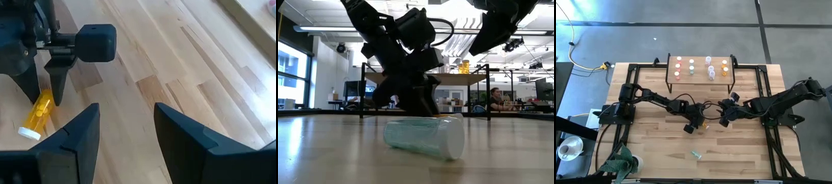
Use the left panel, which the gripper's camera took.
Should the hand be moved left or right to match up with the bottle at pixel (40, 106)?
Left, no doubt.
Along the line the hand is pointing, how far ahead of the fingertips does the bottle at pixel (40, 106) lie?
About 122 mm.
